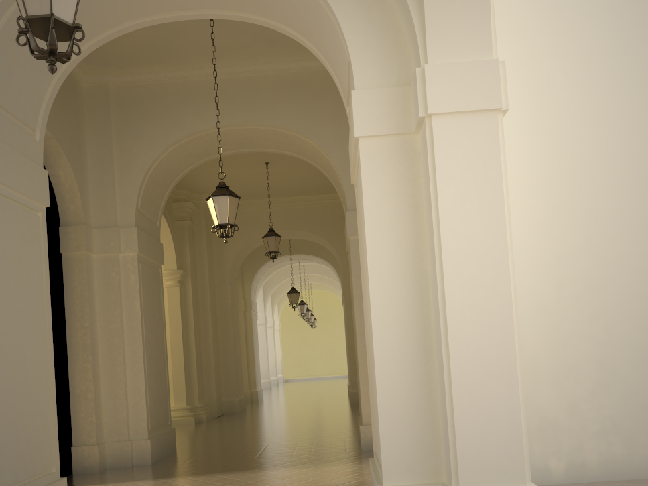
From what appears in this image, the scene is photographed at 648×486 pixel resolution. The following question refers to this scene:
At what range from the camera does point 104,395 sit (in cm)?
949

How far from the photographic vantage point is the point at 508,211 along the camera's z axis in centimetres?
503

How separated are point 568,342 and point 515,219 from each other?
4.96ft

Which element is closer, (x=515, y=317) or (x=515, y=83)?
(x=515, y=317)

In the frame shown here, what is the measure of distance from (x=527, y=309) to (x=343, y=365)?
126 feet

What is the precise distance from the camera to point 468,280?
4895 mm

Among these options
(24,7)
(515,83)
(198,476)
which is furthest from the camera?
(198,476)

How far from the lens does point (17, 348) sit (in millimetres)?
5914

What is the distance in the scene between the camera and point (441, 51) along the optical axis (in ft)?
17.3

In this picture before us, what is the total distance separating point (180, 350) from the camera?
16013mm

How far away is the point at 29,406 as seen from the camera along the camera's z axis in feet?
19.6

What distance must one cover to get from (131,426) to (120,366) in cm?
103

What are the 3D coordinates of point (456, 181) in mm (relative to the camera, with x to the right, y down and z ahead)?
(1104, -503, 5056)

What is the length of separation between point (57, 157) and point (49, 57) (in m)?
6.48

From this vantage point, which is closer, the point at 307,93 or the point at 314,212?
the point at 307,93

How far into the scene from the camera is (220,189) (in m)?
8.46

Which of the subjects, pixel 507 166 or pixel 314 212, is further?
pixel 314 212

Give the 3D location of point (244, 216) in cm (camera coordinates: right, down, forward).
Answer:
(-251, -79, 1885)

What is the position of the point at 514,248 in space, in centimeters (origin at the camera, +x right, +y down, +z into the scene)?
(217, 7, 675)

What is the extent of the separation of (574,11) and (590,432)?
4800mm

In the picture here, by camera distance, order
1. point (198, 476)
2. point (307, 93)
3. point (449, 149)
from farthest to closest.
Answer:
1. point (307, 93)
2. point (198, 476)
3. point (449, 149)

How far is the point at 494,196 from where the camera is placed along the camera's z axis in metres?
5.02

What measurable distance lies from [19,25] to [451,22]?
11.1 ft
